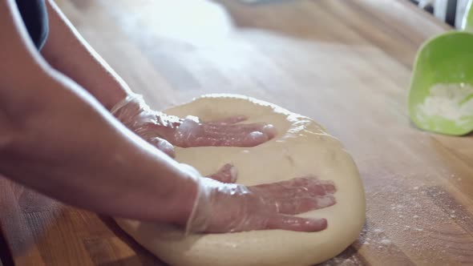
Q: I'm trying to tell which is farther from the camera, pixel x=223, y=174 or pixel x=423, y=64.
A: pixel x=423, y=64
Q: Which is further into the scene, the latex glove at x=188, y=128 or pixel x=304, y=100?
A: pixel x=304, y=100
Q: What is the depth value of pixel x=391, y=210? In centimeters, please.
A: 112.1 centimetres
